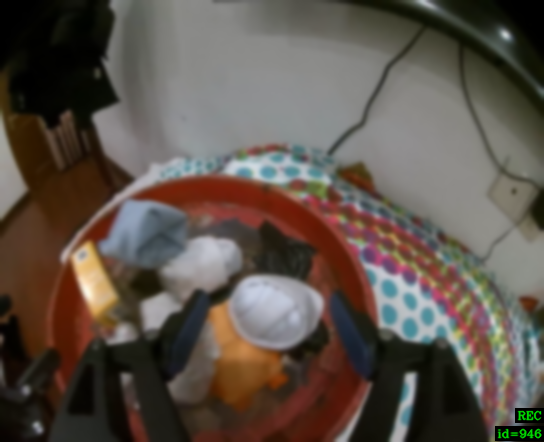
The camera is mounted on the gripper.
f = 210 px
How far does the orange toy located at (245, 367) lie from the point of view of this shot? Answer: 118 mm.
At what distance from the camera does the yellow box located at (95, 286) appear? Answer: 129 mm.
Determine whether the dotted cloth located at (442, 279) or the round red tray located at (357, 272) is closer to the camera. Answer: The round red tray.
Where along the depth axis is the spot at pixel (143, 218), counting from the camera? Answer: 123 mm.
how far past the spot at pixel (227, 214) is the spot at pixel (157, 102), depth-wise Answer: 273 mm.
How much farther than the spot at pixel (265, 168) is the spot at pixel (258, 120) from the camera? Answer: 93 mm.
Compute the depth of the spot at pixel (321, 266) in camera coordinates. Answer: 223 mm.
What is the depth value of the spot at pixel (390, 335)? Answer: 66 mm.
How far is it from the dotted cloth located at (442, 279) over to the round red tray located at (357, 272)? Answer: 181 mm.
